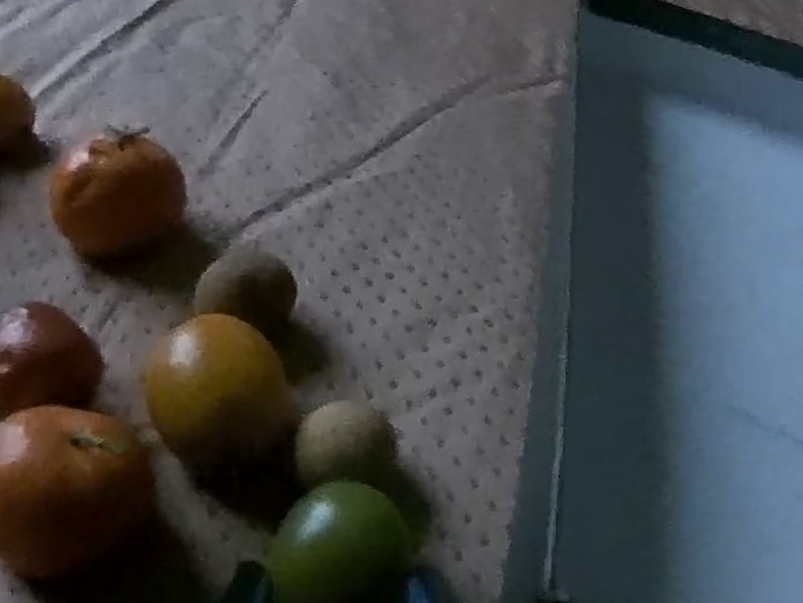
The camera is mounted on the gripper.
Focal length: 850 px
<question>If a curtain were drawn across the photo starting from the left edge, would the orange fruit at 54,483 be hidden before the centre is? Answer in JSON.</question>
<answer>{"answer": "yes"}</answer>
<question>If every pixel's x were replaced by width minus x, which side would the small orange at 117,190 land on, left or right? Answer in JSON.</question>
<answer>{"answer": "right"}</answer>
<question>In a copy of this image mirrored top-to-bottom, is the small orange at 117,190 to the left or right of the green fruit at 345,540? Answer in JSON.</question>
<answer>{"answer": "left"}</answer>
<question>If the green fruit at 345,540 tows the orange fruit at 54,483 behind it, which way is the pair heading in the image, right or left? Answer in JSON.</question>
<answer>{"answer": "right"}</answer>
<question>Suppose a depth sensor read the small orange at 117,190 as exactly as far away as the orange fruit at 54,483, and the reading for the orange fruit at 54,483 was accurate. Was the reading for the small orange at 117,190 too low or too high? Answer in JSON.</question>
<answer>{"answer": "too low"}</answer>
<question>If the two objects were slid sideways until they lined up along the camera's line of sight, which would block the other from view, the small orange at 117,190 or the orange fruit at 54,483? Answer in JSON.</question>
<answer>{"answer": "the orange fruit"}</answer>
